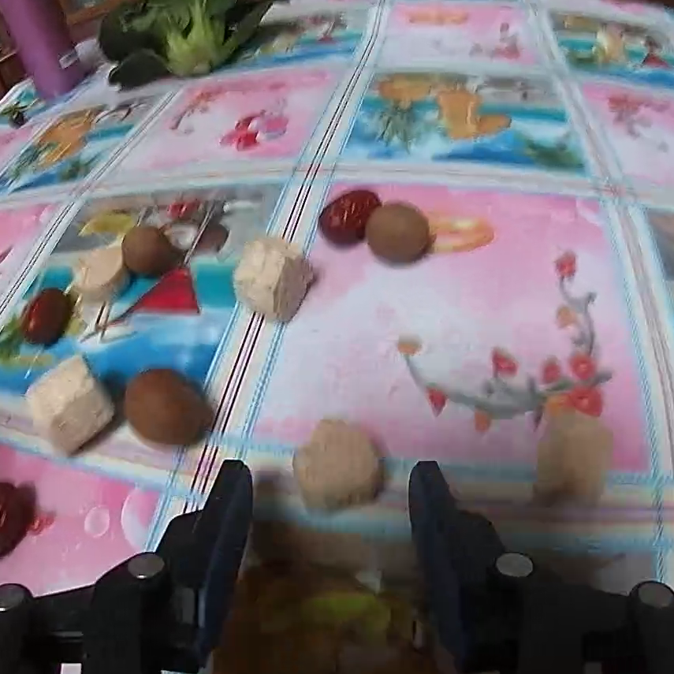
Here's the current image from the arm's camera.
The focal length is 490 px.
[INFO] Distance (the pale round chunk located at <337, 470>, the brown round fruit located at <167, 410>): 5.2 cm
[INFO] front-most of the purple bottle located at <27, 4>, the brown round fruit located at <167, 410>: the brown round fruit
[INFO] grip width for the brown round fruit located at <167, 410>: 2.7 cm
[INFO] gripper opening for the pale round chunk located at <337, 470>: 2.3 cm
